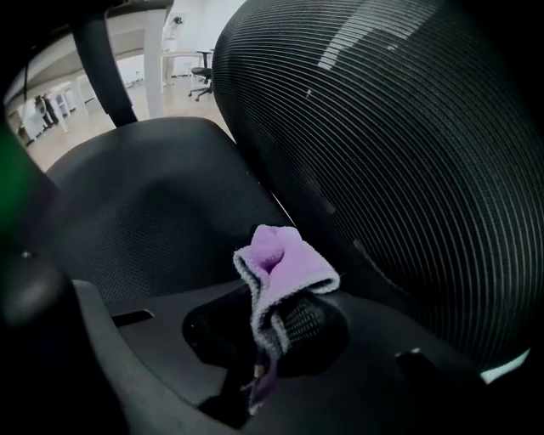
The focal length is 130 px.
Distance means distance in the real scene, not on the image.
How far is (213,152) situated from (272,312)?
0.694ft

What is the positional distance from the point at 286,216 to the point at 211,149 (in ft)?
0.508

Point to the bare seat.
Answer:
(144, 195)

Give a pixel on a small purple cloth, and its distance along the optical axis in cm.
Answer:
(286, 273), 8.4 cm

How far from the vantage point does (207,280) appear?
101mm

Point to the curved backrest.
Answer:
[399,154]

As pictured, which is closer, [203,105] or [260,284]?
[260,284]

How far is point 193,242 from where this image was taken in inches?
4.30

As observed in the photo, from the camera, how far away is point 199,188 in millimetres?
140

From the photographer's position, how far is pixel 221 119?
1135 mm

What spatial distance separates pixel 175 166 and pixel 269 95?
13.7 cm

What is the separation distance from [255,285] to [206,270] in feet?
0.172

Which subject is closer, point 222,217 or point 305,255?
point 305,255

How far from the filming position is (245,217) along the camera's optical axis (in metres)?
0.146

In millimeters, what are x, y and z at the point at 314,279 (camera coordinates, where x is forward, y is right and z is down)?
(69, 25, 38)

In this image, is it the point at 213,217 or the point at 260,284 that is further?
the point at 213,217

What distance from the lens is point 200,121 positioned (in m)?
0.195

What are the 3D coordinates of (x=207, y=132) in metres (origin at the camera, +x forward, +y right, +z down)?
(0.190, -0.113, -0.147)

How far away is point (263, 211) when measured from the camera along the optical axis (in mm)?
164

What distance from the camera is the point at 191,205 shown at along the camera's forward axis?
126mm
